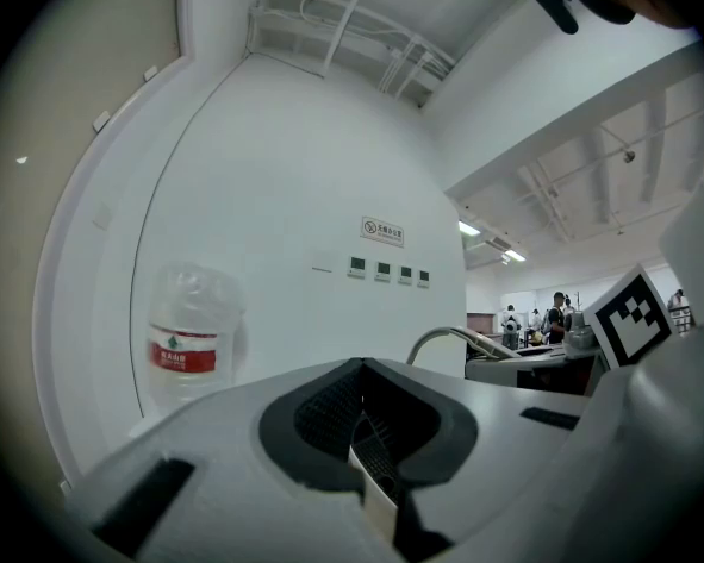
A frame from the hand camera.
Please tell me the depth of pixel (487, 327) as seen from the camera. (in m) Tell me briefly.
4.807 m.
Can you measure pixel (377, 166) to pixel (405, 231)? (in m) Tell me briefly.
About 0.456 m, straight-line.
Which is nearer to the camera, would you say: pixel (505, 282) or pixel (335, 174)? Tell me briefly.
pixel (335, 174)
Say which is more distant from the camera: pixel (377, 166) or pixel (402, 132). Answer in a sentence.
Pixel (402, 132) is the more distant one.
